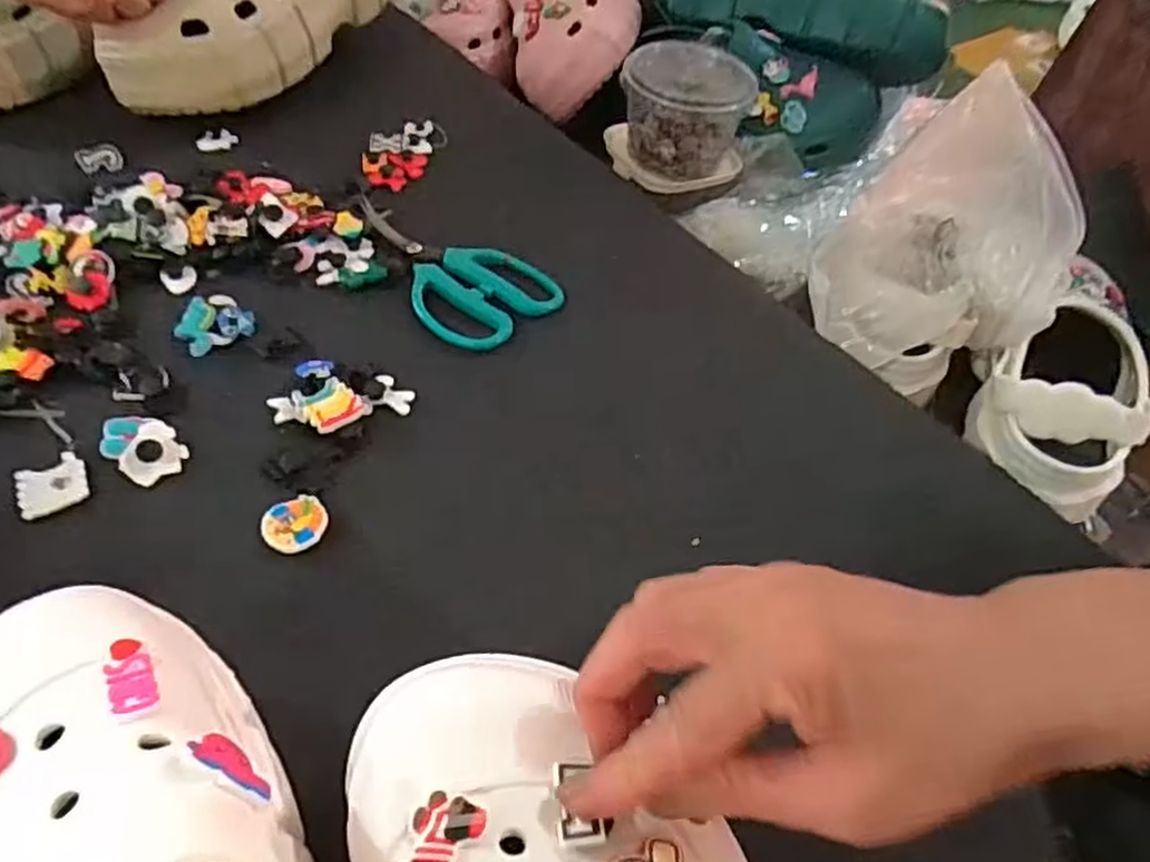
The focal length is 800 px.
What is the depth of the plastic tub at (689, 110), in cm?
71.1
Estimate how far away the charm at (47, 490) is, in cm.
37.7
